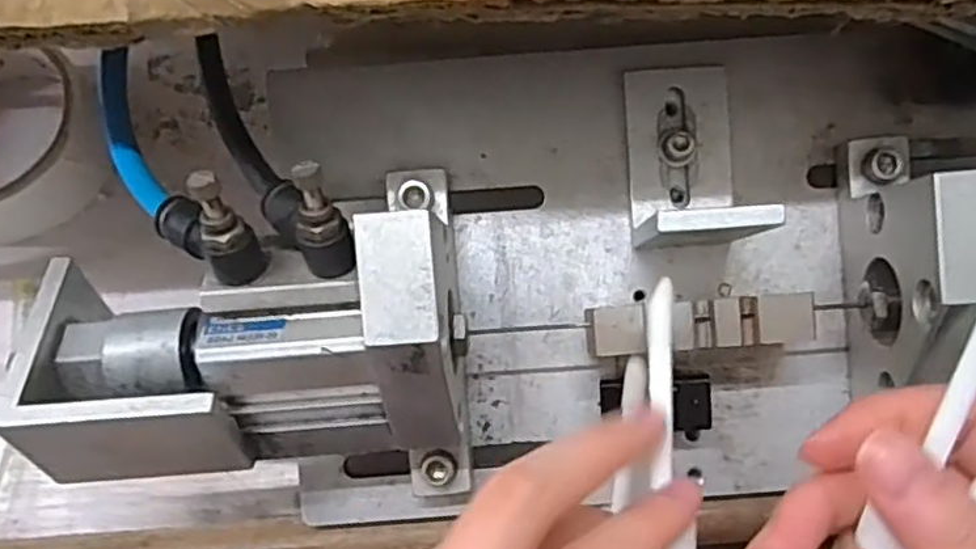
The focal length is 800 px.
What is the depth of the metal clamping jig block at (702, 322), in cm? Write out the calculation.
Edge pixels: (586, 334), (815, 315)
Physical size ≈ 7.2 cm
Apparent size = √((815 - 586)² + (334 - 315)²) = 230 px
Distance from the camera = focal length · physical size / apparent size = 800 · 7.2 / 230 = 25.0 cm
